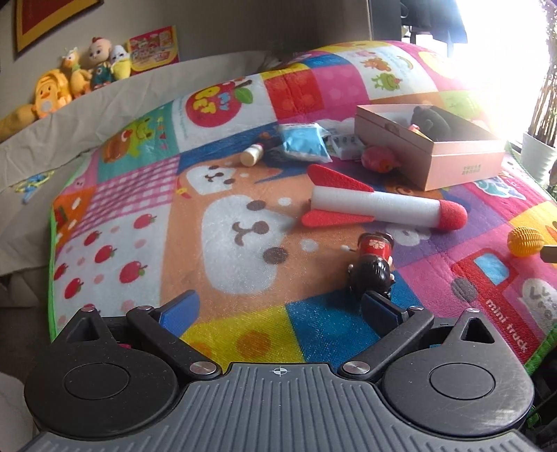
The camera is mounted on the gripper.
Question: Find the real distance, not the image one, between the small doll keychain @ x=373, y=264 and the spot at x=334, y=106. Measure in cm. Number only.
Answer: 41.8

Question: does the small doll keychain @ x=373, y=264 sit further than 8.6cm away from the lens
Return a boolean.
Answer: true

Question: The spot at x=438, y=226 from the spot at x=244, y=160, distance in cm? Number only.
Answer: 28.3

Question: What's the as-the-crow-flies distance from the spot at x=265, y=303 to the spot at x=462, y=209 in cm? Number only.
Answer: 22.0

